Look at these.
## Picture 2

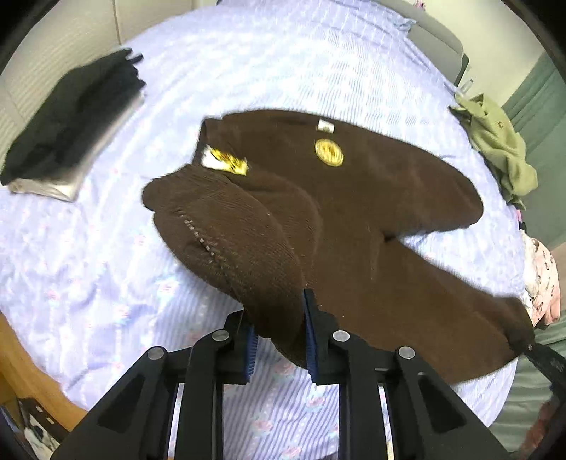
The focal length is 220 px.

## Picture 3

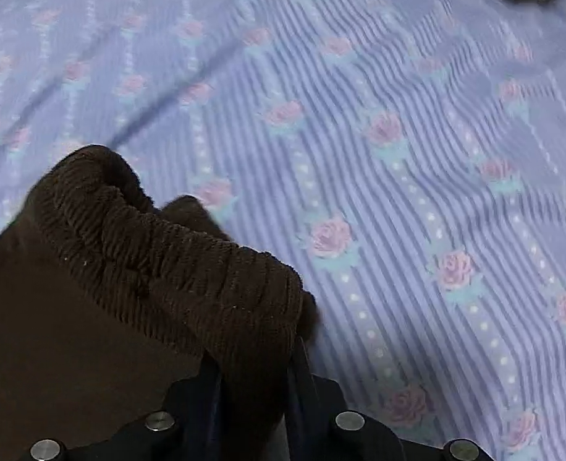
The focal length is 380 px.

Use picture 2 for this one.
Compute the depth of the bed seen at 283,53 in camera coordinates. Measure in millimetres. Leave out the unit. 391
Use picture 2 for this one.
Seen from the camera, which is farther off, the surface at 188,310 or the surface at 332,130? surface at 332,130
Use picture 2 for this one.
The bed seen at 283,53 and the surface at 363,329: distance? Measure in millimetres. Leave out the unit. 595
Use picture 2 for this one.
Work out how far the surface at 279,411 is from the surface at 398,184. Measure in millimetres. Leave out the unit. 329
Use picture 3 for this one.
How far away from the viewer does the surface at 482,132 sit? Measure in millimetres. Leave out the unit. 199
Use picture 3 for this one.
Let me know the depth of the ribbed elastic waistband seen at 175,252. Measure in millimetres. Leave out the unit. 104
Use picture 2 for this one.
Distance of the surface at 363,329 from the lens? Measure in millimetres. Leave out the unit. 201
